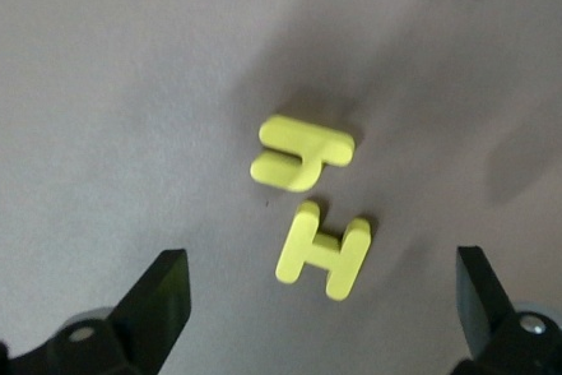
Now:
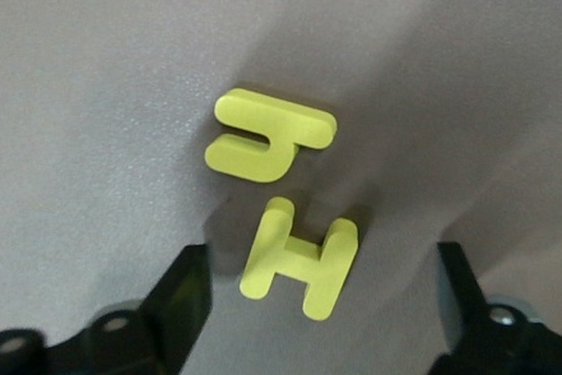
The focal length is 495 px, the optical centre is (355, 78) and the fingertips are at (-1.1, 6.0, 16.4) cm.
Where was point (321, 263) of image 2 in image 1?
[341, 254]
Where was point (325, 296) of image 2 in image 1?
[344, 281]
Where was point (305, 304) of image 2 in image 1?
[327, 287]
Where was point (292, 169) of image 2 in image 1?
[319, 179]
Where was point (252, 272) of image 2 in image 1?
[286, 261]
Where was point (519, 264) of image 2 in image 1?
[500, 257]
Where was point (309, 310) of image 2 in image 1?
[330, 292]
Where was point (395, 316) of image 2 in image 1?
[401, 297]
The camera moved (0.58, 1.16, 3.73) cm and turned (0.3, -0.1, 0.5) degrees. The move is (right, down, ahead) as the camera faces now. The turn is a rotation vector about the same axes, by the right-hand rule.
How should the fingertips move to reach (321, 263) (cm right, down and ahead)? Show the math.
Match in image 1: (341, 254)
Lens distortion: small
With the camera's turn undone = (341, 254) rotated by (-0.3, 0.1, -0.5) degrees = (343, 257)
Disparity in x = 343 − 321 = 22 px
Pixels from centre = 343 − 355 = -12 px
Depth = (focal length × move right − pixels from centre × move ahead) / disparity = (495 × 0.58 − (-12) × 3.73) / 22 = (287.1 − (-44.76)) / 22 = 331.86 / 22 = 15.1 cm
Right of the camera = (x − centre x) × depth / focal length = (321 − 355) × 15.1 / 495 = -1.0 cm
Down from the camera = (y − centre y) × depth / focal length = (263 − 78) × 15.1 / 495 = 5.6 cm
From the fingertips = (right, down, depth) − fingertips = (-1.0, 5.6, 15.1) − (-1.1, 6.0, 16.4) = (0.1, -0.4, -1.3) cm
Between the fingers? yes
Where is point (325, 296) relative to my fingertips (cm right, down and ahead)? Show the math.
Match in image 1: (344, 281)
Lens distortion: small
With the camera's turn undone = (344, 281) rotated by (-0.3, 0.1, -0.5) degrees = (347, 284)
Disparity in x = 347 − 325 = 22 px
Pixels from centre = 347 − 355 = -8 px
Depth = (focal length × move right − pixels from centre × move ahead) / disparity = (495 × 0.58 − (-8) × 3.73) / 22 = (287.1 − (-29.84)) / 22 = 316.94 / 22 = 14.4 cm
Right of the camera = (x − centre x) × depth / focal length = (325 − 355) × 14.4 / 495 = -0.9 cm
Down from the camera = (y − centre y) × depth / focal length = (296 − 78) × 14.4 / 495 = 6.3 cm
From the fingertips = (right, down, depth) − fingertips = (-0.9, 6.3, 14.4) − (-1.1, 6.0, 16.4) = (0.2, 0.3, -2.0) cm
Between the fingers? yes
